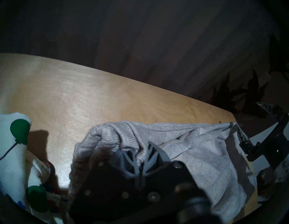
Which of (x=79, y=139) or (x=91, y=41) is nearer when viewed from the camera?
(x=79, y=139)

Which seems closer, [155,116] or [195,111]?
[155,116]

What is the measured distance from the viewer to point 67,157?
129 mm

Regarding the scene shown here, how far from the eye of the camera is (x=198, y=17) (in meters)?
0.520

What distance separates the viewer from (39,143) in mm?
119

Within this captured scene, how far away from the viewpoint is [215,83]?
1030 mm

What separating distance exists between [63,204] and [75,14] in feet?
2.469

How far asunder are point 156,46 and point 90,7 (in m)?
0.433

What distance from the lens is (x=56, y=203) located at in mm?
75

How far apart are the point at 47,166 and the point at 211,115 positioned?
0.447m

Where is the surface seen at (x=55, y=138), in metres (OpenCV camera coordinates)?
(-0.117, 0.037, 0.133)

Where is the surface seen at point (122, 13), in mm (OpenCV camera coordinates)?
(-101, -506, 494)

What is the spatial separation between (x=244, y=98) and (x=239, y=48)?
41.9 cm

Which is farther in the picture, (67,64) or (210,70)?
(210,70)

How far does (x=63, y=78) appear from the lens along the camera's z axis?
0.603ft

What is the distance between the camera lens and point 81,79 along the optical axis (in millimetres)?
202

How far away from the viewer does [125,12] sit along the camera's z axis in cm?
48.9

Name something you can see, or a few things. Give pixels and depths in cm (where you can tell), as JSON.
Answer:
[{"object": "cream printed shorts", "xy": [16, 149]}, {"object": "grey shorts", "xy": [202, 149], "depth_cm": 23.1}]
